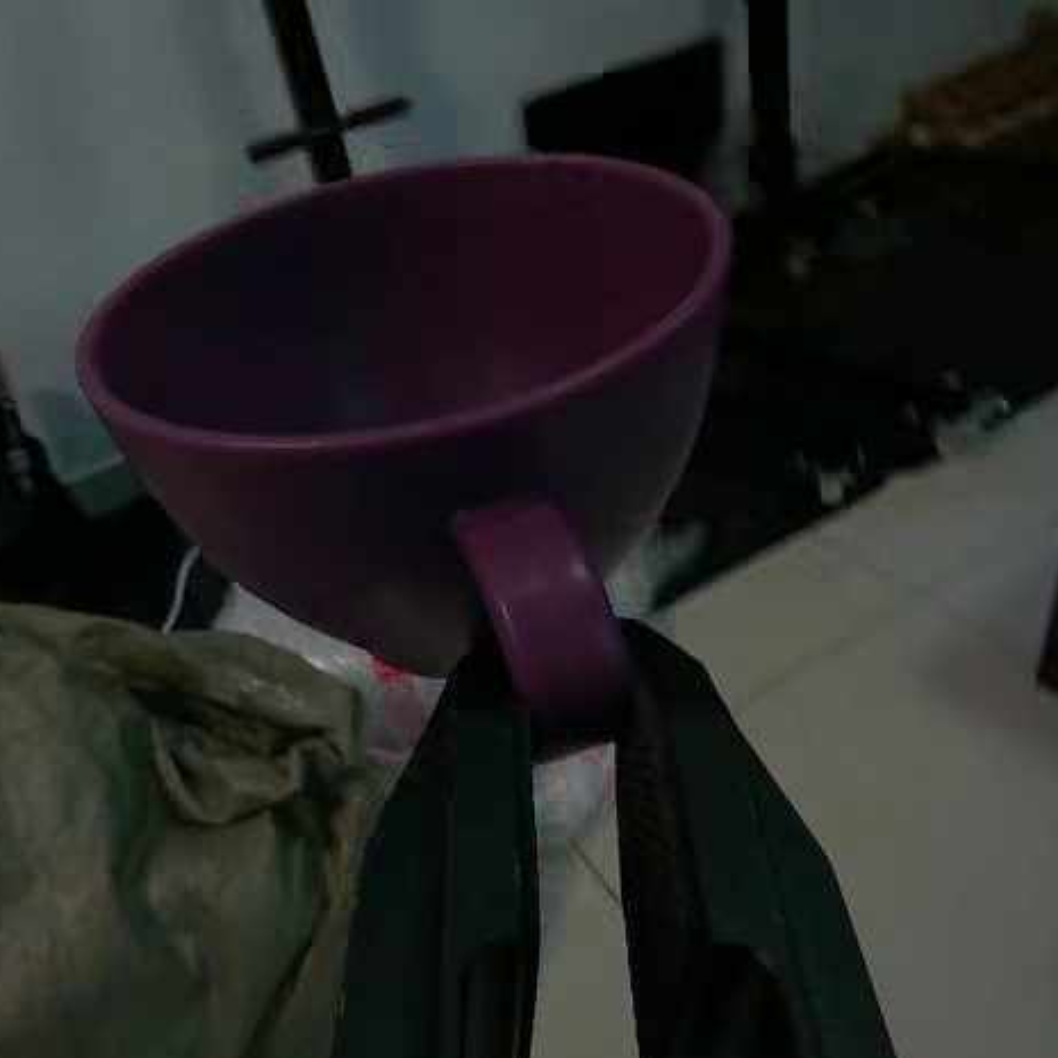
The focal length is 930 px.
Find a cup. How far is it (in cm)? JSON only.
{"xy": [412, 376], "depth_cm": 18.1}
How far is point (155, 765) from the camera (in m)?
0.709
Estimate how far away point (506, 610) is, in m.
0.088
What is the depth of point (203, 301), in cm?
15.4
